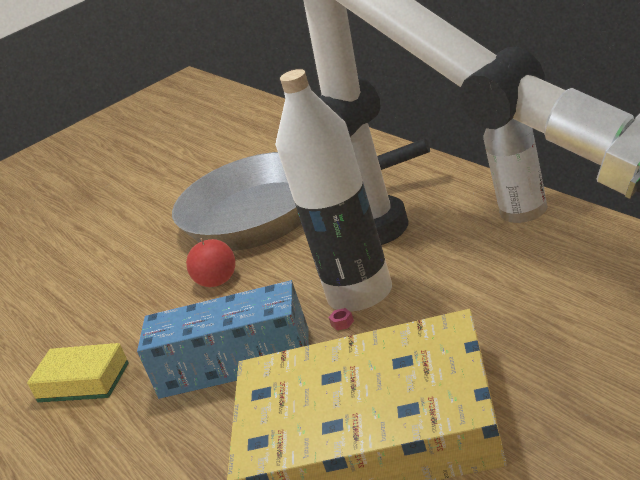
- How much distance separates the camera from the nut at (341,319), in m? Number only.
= 1.32
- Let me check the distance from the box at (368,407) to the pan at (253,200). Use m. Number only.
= 0.65
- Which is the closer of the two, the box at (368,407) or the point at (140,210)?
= box at (368,407)
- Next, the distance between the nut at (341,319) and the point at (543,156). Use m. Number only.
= 1.75
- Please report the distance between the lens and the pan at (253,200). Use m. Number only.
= 1.68
